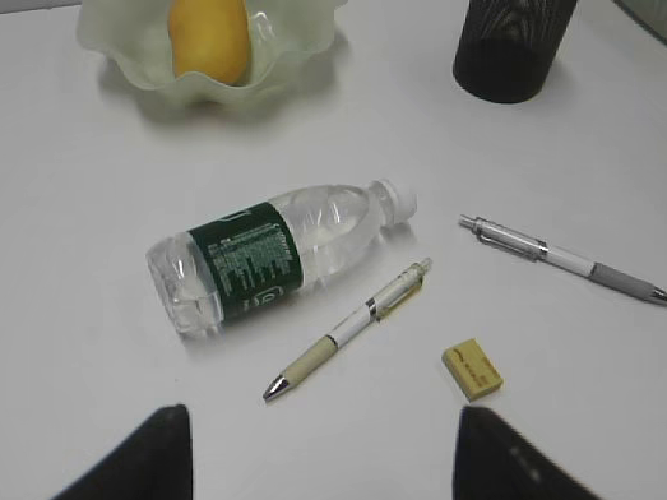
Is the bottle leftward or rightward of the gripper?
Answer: left
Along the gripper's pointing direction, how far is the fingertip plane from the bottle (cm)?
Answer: ~25.1 cm
